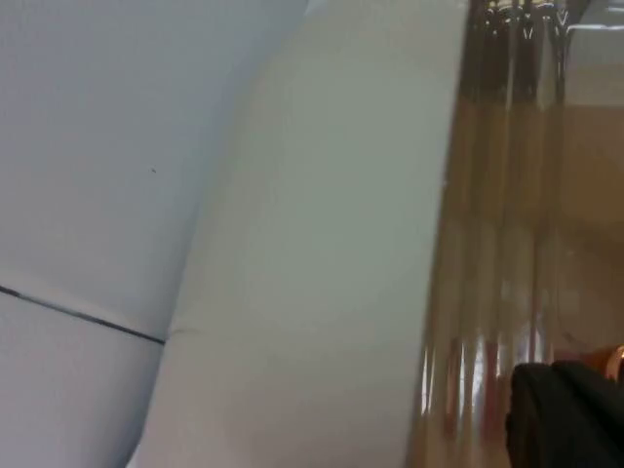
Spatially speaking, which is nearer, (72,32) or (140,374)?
(72,32)

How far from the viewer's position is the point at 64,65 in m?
0.346

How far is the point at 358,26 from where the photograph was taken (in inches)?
10.81

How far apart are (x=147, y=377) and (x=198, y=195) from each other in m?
0.157

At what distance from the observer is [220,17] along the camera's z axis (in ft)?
1.483

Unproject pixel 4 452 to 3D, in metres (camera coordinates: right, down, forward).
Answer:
(-0.200, 0.134, 0.387)

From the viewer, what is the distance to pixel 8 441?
0.387 metres

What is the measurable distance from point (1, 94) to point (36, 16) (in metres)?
0.046

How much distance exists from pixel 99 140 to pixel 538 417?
0.348m

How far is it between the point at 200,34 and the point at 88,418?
0.967 feet

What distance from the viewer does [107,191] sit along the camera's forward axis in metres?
0.402

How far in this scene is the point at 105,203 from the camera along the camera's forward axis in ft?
1.322

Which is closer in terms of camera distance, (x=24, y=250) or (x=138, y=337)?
(x=24, y=250)

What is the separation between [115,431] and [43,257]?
0.177 m

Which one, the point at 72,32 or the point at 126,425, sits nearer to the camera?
the point at 72,32

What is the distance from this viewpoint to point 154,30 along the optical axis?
0.398 meters

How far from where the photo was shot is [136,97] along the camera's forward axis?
0.400 metres

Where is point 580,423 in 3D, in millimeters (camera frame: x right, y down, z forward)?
(41, 28, 93)

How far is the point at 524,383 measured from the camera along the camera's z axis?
0.364 ft

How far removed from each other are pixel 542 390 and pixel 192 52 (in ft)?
1.286

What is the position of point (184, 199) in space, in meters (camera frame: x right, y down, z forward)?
(-0.104, -0.036, 0.474)
